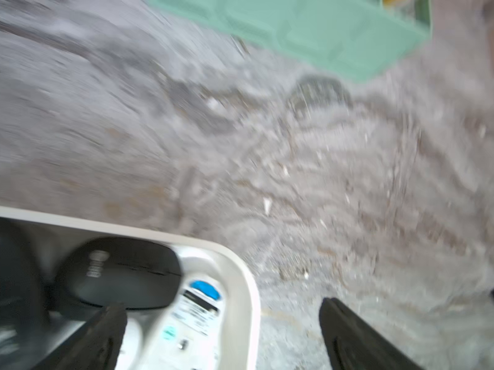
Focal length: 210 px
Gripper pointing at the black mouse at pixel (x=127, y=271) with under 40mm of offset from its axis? No.
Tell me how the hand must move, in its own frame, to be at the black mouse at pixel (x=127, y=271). 71mm left, then 34mm down, then 50mm forward.
